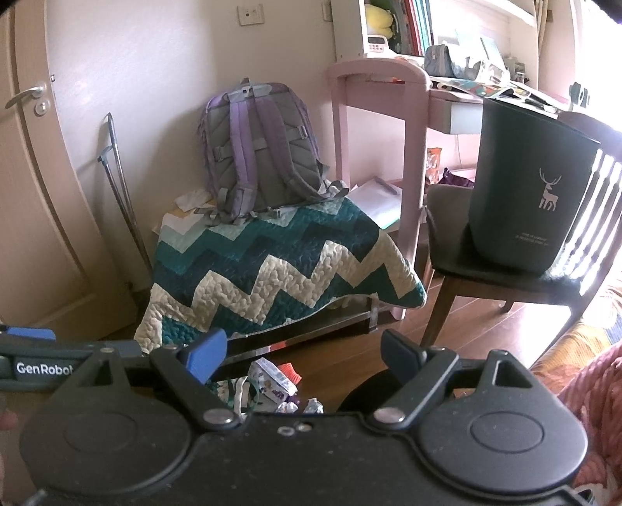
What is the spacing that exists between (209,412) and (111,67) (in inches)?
41.90

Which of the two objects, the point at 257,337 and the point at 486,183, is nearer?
the point at 486,183

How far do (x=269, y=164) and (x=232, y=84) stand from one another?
1.063 feet

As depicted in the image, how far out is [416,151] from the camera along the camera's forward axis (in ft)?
2.020

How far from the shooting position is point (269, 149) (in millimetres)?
805

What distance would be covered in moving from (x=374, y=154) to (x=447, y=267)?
0.760 meters

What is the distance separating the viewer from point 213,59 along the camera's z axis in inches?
28.71

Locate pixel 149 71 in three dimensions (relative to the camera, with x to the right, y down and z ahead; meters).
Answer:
(-0.508, -0.618, 0.676)

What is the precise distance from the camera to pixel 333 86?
2.811ft

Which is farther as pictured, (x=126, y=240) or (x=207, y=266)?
(x=126, y=240)

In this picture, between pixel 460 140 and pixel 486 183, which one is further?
pixel 460 140

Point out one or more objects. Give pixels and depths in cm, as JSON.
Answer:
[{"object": "smooth painted pink desk", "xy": [412, 156], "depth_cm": 63.0}, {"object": "dark green bin", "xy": [533, 187], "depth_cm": 35.0}]

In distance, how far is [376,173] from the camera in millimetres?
1162

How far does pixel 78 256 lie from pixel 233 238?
0.614 meters

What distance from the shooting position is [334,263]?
2.259 feet

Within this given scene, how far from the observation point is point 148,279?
107.8 centimetres

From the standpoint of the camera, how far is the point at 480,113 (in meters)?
0.502

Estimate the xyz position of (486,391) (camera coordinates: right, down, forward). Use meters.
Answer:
(0.047, 0.034, 0.060)
